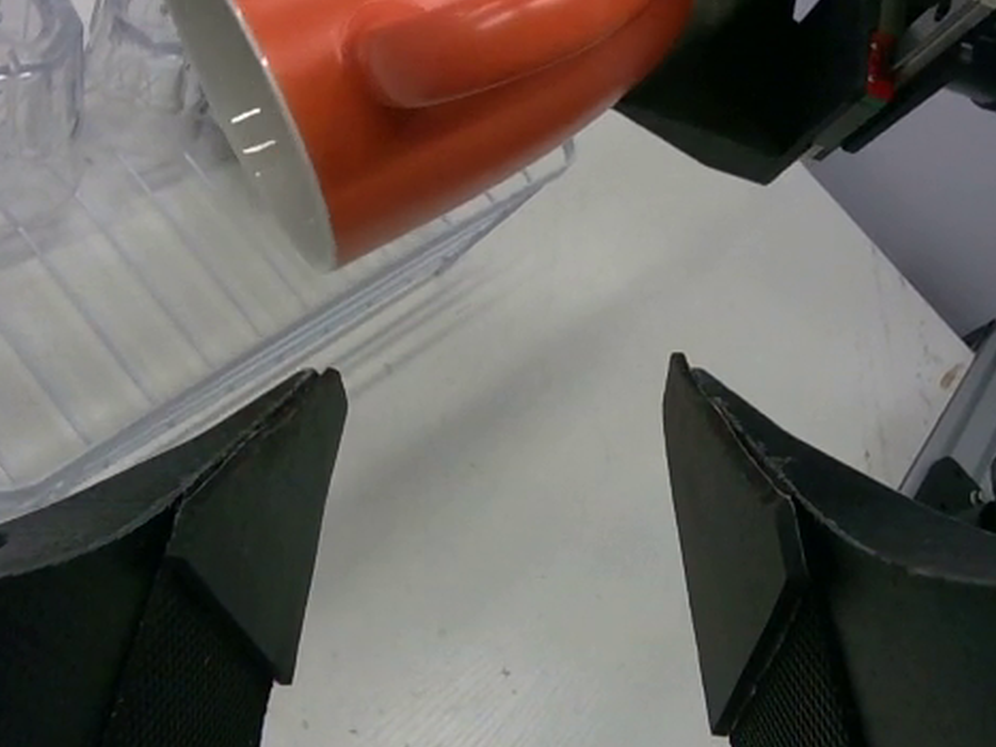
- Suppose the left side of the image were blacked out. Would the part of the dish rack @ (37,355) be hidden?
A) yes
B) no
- A
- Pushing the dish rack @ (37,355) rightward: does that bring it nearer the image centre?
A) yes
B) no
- A
